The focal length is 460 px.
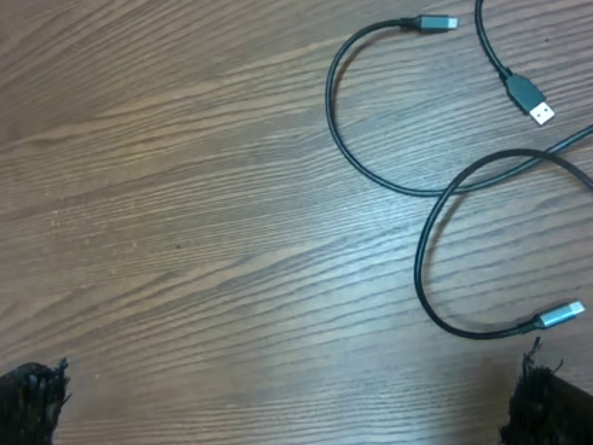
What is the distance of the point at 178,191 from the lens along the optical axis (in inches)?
16.18

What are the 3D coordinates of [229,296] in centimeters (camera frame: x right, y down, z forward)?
(-5.6, 6.2, 39.0)

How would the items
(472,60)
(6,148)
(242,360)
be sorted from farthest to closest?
1. (6,148)
2. (242,360)
3. (472,60)

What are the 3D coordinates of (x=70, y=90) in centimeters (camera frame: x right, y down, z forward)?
(-22.6, -13.2, 45.4)

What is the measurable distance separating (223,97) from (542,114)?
0.829 ft

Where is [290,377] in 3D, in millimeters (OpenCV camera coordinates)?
(-5, 124, 370)

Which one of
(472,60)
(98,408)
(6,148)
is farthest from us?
(6,148)

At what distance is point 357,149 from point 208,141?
0.133 m

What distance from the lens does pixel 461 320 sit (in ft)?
1.105

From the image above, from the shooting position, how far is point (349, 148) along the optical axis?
14.54 inches

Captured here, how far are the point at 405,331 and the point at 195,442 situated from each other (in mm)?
202

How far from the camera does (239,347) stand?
0.384m

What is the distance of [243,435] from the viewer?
37.8 cm

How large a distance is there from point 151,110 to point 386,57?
8.50 inches

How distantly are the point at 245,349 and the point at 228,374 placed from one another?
2.7 centimetres

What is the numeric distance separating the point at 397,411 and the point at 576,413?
29.1cm

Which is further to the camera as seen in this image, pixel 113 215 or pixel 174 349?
pixel 113 215

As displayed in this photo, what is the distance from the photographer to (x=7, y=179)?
0.470m

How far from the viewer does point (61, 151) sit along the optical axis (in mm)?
452

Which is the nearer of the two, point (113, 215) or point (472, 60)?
point (472, 60)

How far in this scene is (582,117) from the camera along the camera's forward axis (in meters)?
0.323

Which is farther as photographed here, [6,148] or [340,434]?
[6,148]

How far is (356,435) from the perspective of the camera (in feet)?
1.155
